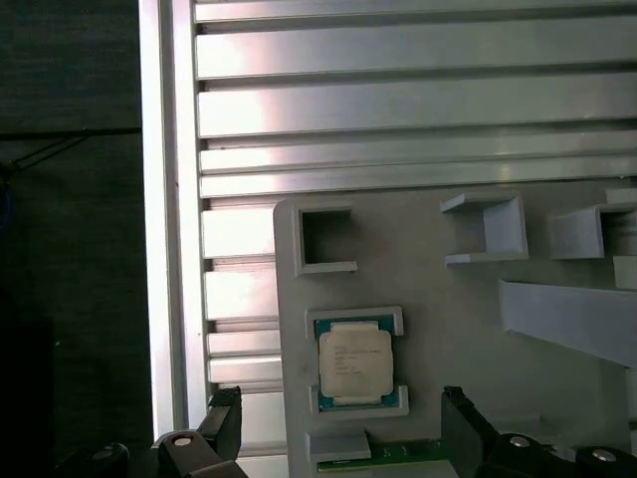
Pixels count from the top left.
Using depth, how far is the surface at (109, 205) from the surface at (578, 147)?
About 113.7 cm, straight-line.

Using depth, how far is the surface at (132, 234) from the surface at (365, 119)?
About 100.3 cm, straight-line.

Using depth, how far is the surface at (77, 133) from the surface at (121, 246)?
About 31.2 cm, straight-line.

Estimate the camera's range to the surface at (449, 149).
26.3 cm, roughly.

